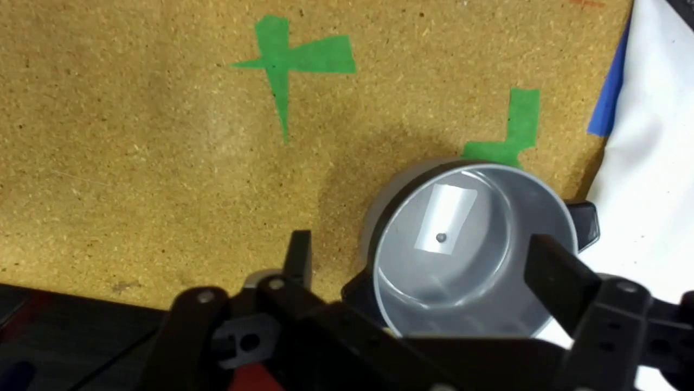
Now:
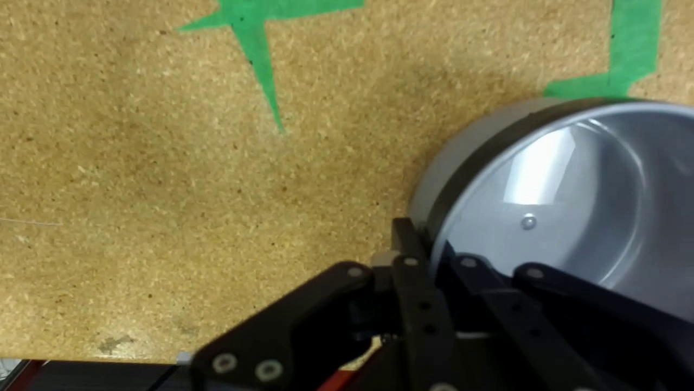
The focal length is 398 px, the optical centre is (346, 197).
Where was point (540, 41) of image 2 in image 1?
[464, 114]
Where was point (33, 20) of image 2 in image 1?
[130, 41]
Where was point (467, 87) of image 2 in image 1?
[415, 135]
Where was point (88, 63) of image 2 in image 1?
[161, 75]
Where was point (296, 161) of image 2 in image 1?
[293, 166]
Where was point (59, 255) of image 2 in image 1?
[100, 208]
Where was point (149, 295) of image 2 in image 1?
[163, 250]
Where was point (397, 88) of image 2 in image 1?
[369, 128]
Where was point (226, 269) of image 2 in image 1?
[226, 238]
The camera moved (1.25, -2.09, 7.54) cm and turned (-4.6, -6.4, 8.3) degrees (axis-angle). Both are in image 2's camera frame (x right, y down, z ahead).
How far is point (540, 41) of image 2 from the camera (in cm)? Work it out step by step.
Match in image 1: (464, 114)
Lens distortion: small
With the camera's turn undone = (464, 114) rotated by (4.6, 6.4, -8.3) degrees = (501, 55)
Shift in x = 501 - 540 = -39 px
Pixels from centre = 501 - 346 = 155 px
Depth = (focal length * move right - pixels from centre * move ahead) / shift = (398 * 1.25 - 155 * 7.54) / (-39) = (497.5 - 1168.7) / (-39) = -671.2 / (-39) = 17.2 cm
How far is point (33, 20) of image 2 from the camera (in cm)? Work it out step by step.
Match in image 1: (130, 41)
Lens distortion: small
With the camera's turn undone = (130, 41) rotated by (4.6, 6.4, -8.3) degrees = (157, 42)
Shift in x = 157 - 33 = 124 px
Pixels from centre = 157 - 346 = -189 px
Depth = (focal length * move right - pixels from centre * move ahead) / shift = (398 * 1.25 - (-189) * 7.54) / 124 = (497.5 - (-1425.06)) / 124 = 1922.56 / 124 = 15.5 cm
